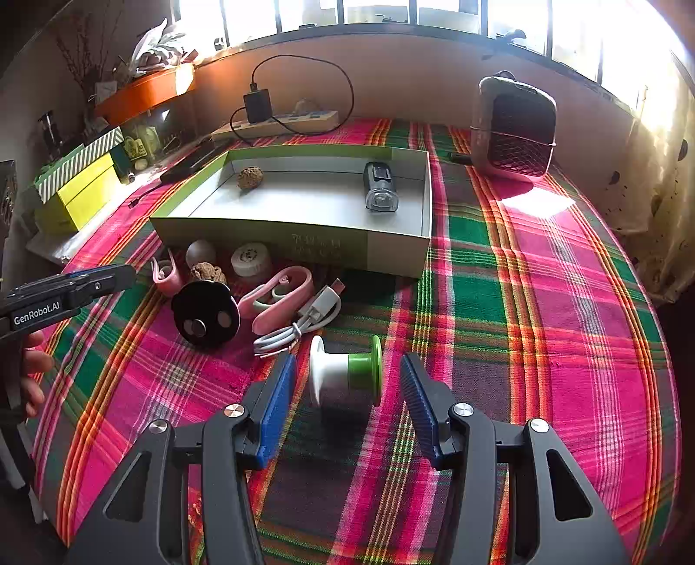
Does the black disc fall inside the left half of the frame? Answer: Yes.
If I flick the black disc sideways toward whichever left-or-right border of the image is farthest, does it go left or right? Answer: Right.
